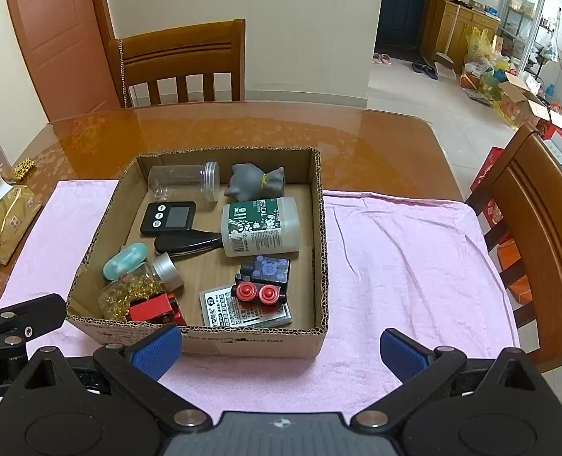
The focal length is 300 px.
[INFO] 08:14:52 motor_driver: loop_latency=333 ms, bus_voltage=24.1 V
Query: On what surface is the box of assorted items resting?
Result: It is resting on a brown wooden table partly covered with a light pink cloth.
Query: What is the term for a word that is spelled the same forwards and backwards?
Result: Such a word is called a palindrome.
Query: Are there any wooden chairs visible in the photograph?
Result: Yes, there are.
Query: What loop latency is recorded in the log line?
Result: 333 ms
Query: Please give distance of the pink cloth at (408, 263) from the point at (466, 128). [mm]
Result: 2301 millimetres
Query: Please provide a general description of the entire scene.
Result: An open box holding assorted small items, including jars and a calculator-like device, rests on a table partly covered by a pale pink cloth. Wooden chairs stand around the table, and bags and other household items are visible on the floor in the background. Black gripper parts with blue pads appear along the lower edge of the view.
